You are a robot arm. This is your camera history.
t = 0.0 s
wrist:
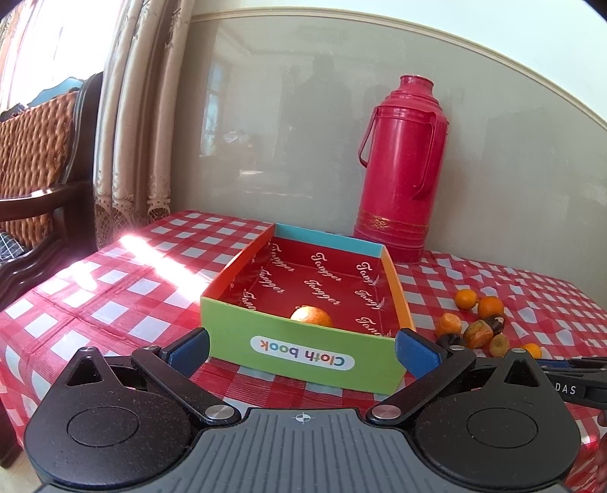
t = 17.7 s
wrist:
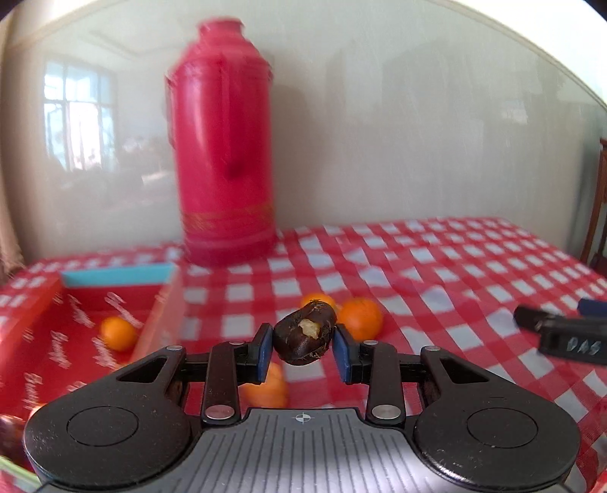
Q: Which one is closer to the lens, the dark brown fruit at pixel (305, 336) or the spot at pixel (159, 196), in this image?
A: the dark brown fruit at pixel (305, 336)
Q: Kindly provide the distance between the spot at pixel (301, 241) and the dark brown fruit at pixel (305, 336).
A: 345 millimeters
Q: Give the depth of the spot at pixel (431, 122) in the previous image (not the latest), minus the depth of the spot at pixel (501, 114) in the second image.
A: -115 millimeters
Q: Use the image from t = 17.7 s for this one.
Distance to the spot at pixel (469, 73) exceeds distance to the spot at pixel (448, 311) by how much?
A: 176 millimeters
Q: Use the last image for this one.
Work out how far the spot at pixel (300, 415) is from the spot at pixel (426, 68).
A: 645 millimeters
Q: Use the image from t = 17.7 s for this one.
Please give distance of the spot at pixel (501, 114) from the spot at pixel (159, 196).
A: 810 millimeters
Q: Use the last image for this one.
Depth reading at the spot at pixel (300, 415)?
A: 60 millimeters
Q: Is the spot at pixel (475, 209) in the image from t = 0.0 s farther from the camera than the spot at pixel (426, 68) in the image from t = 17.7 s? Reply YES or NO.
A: YES
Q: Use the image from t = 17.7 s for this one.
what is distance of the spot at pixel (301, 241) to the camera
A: 461 millimeters
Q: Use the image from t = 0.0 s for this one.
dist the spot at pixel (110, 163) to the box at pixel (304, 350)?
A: 622 millimeters
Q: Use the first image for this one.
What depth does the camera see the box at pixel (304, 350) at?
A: 199 millimeters
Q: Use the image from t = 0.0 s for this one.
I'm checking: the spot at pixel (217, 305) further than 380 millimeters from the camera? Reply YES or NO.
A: NO
